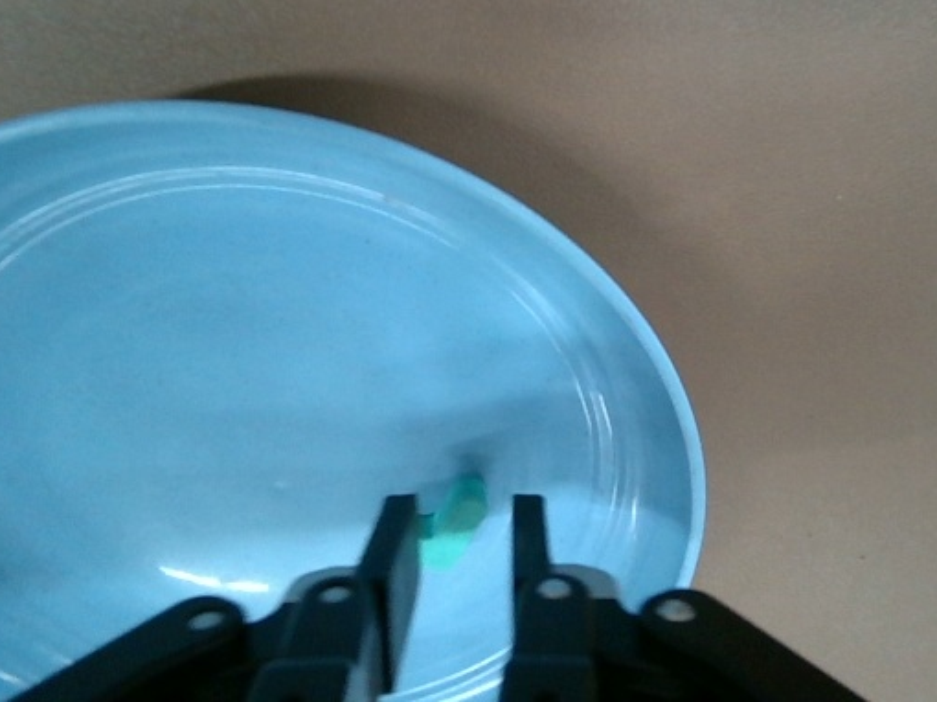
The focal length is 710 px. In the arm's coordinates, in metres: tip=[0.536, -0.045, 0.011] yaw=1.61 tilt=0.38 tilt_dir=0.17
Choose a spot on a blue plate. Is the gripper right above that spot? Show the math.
Blue plate: at (215, 326)
Where the gripper would land: (464, 496)
Offset right in the picture ≈ -0.051 m
Offset up in the picture ≈ 0.050 m
Picture right, in the arm's axes = (cos(yaw), sin(yaw)) = (cos(1.61), sin(1.61)) = (-0.039, 0.999)
Picture up, in the arm's axes = (-sin(yaw), cos(yaw)) = (-0.999, -0.039)
Move = offset right × picture right + offset up × picture up = -0.051 × (-0.039, 0.999) + 0.050 × (-0.999, -0.039) = (-0.048, -0.053) m
New position = tip + move = (0.536, -0.045) + (-0.048, -0.053) = (0.488, -0.098) m
Length of the move = √((-0.048)² + (-0.053)²) = 0.072 m
Lined up (within 0.02 m)? 0.072 ≥ 0.02, so no
